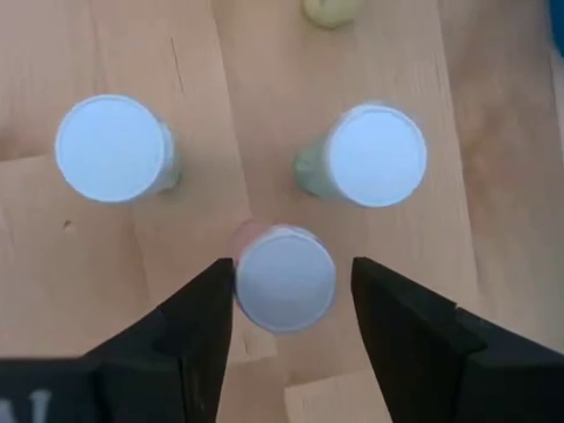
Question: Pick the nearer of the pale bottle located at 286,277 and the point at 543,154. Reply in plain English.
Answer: The pale bottle located at 286,277 is closer.

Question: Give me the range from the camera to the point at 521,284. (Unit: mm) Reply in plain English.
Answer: Roughly 175 mm.

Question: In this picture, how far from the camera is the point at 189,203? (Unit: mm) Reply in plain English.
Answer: Roughly 152 mm.

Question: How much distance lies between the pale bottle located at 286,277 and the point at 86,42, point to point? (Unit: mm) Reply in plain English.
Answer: Looks like 121 mm.

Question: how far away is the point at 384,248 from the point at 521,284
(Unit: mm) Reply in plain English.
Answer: Somewhere around 66 mm.

